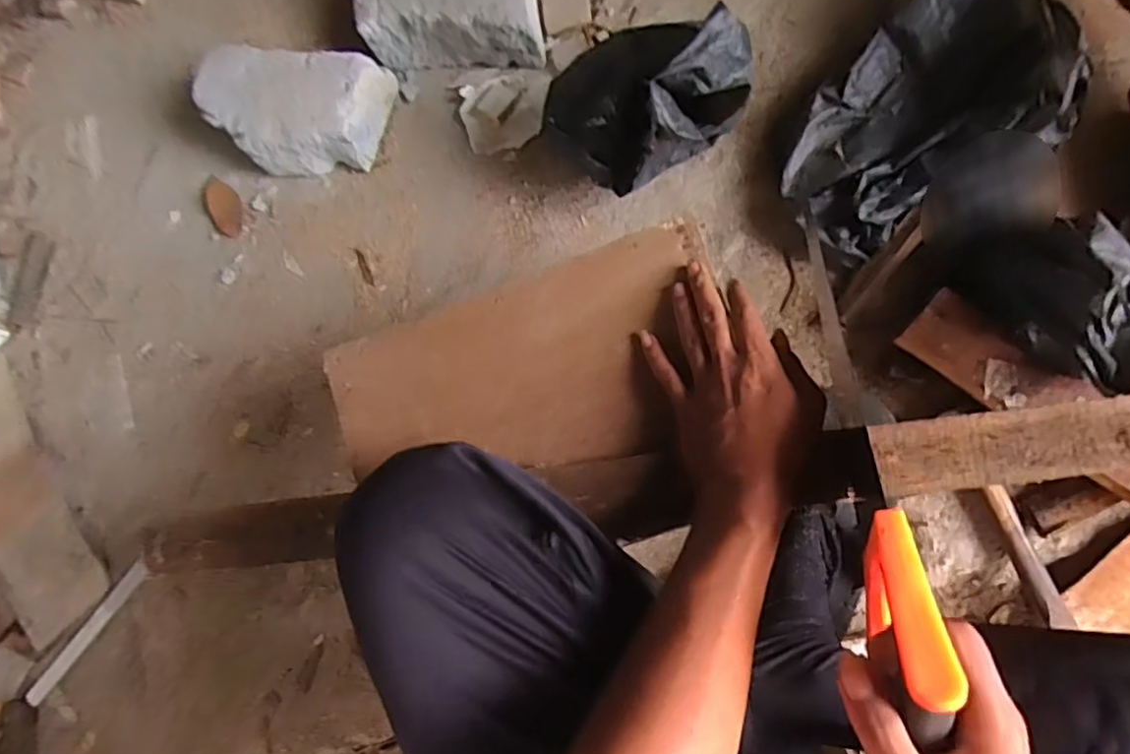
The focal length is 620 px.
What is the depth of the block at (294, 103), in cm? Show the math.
Edges: (190, 84), (398, 98)
Real size ≈ 24.4 cm
Apparent size = √((398 − 190)² + (98 − 84)²) = 208 px
Distance from the camera = focal length × real size ÷ apparent size = 620 × 24.4 ÷ 208 = 72.7 cm
